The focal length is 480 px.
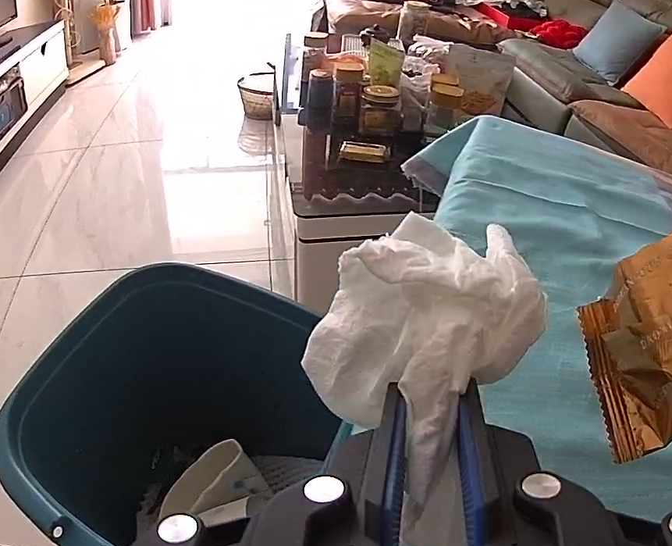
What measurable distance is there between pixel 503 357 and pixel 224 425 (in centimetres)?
29.3

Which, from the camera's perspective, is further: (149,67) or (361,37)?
(149,67)

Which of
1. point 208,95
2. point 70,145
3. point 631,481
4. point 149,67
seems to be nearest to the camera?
point 631,481

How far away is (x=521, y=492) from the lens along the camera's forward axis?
7.3 cm

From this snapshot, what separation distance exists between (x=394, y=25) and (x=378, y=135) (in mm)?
1247

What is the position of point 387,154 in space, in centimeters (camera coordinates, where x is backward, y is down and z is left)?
(-99.5, -25.2, -10.5)

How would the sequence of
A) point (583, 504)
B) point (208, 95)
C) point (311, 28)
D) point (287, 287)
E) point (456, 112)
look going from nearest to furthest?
1. point (583, 504)
2. point (456, 112)
3. point (287, 287)
4. point (311, 28)
5. point (208, 95)

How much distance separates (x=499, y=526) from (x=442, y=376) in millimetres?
47

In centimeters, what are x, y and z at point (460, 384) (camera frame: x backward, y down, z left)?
(-11.1, 2.7, -3.0)

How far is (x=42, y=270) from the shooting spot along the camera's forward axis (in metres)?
1.288

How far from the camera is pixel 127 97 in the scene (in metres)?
2.267

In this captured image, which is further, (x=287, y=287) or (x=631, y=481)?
(x=287, y=287)

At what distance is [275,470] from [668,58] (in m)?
2.138

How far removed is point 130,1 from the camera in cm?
285.5

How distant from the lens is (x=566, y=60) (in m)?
1.952

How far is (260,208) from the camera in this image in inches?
61.92

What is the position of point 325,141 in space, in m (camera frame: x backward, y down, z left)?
(-1.058, -0.294, 0.029)

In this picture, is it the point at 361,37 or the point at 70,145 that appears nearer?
the point at 361,37

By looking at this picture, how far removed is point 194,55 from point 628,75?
98.95 inches

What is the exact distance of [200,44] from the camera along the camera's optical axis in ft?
9.681

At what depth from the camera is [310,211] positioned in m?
0.848

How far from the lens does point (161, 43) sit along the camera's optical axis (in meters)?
2.992

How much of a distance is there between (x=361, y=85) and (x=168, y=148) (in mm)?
1091
